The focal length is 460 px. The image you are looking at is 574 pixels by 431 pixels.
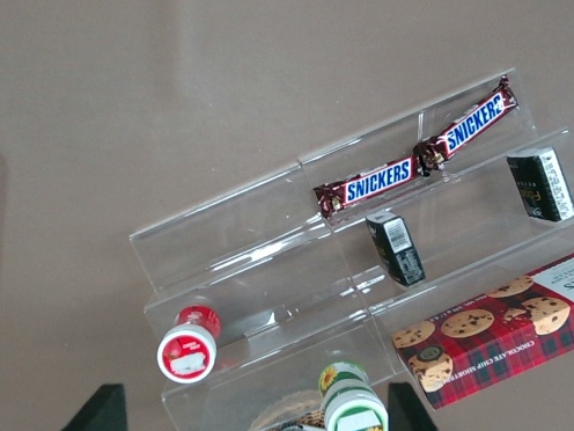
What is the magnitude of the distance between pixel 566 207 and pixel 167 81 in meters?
0.460

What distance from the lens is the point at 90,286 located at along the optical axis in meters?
0.578

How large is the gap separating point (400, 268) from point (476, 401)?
298mm

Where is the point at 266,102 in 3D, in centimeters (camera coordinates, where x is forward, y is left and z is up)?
(56.6, 2.5, 13.8)

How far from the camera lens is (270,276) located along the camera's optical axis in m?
0.587

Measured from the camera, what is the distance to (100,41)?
55.1cm

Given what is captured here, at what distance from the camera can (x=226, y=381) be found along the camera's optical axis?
1.565ft

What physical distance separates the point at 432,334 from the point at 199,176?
0.325m

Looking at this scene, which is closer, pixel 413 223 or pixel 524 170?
pixel 524 170

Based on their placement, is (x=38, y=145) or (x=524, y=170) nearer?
(x=524, y=170)

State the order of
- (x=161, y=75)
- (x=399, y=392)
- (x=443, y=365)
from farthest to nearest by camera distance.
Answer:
(x=161, y=75) → (x=443, y=365) → (x=399, y=392)

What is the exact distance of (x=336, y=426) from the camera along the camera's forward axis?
33.7 centimetres

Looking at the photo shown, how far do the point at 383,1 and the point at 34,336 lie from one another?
1.958 ft

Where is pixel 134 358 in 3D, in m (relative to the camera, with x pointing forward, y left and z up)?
(0.590, 0.196, -0.185)

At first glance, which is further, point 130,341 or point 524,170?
point 130,341

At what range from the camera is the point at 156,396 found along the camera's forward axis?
1.952 feet

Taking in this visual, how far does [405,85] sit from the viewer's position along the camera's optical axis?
57.5 cm

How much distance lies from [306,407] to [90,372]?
0.927ft

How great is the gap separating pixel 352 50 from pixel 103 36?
296 millimetres

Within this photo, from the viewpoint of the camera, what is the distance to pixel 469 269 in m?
0.458

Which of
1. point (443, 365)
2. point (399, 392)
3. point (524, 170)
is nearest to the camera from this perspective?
point (399, 392)

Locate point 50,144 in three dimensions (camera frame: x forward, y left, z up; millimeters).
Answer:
(559, 284, 85)

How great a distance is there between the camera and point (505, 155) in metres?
0.561
